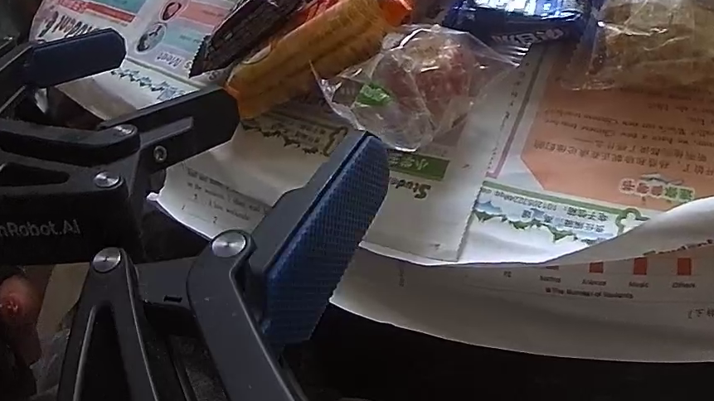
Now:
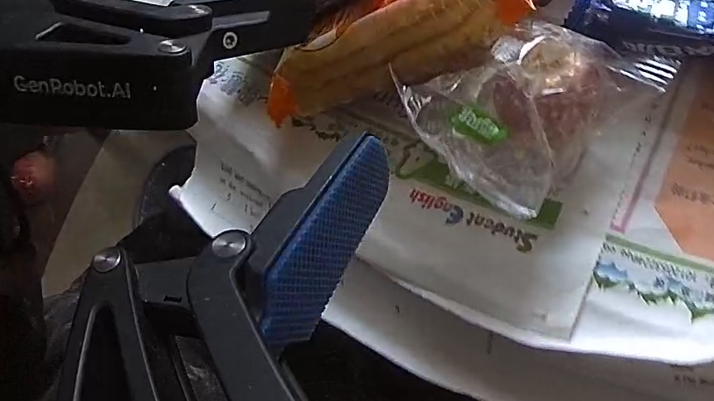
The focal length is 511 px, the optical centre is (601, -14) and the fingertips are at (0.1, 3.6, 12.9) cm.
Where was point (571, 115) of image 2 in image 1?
[445, 88]
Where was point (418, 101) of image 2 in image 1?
[332, 87]
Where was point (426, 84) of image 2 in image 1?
[338, 75]
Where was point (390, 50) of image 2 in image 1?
[311, 55]
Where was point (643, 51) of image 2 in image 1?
[507, 41]
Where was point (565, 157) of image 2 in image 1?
[443, 121]
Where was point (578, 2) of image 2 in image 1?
[452, 8]
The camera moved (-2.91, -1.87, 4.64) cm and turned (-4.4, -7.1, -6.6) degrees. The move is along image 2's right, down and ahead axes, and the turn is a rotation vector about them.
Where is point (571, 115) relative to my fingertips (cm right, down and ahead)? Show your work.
Same point in image 1: (445, 88)
Lens distortion: small
Corrected for the turn = (445, 88) rotated by (4.4, 7.1, 6.6) degrees = (505, 31)
Disparity in y = 31 - 115 = -84 px
Pixels from centre = 31 - (-14) = 45 px
Depth = (focal length * move down - pixels from centre * move ahead) / disparity = (511 * (-1.87) - 45 * 4.64) / (-84) = (-955.57 - 208.8) / (-84) = -1164.37 / (-84) = 13.9 cm
Right of the camera = (x - centre x) * depth / focal length = (571 - 601) * 13.9 / 511 = -0.8 cm
Down from the camera = (y - centre y) * depth / focal length = (115 - (-14)) * 13.9 / 511 = 3.5 cm
Offset = (right, down, depth) - fingertips = (-0.8, 3.5, 13.9) - (0.1, 3.6, 12.9) = (-0.9, -0.1, 1.0) cm
Between the fingers? maybe
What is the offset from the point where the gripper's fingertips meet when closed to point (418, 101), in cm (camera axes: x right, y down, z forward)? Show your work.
Same point in image 1: (332, 87)
Lens distortion: large, but it has little effect on this depth
Corrected for the turn = (332, 87) rotated by (4.4, 7.1, 6.6) degrees = (403, 16)
Disparity in y = 16 - 101 = -85 px
Pixels from centre = 16 - (-14) = 30 px
Depth = (focal length * move down - pixels from centre * move ahead) / disparity = (511 * (-1.87) - 30 * 4.64) / (-85) = (-955.57 - 139.2) / (-85) = -1094.77 / (-85) = 12.9 cm
Right of the camera ≈ -4.9 cm
Down from the camera ≈ 3.1 cm
Offset = (right, down, depth) - fingertips = (-4.9, 3.1, 12.9) - (0.1, 3.6, 12.9) = (-5.0, -0.5, 0.0) cm
Between the fingers? no
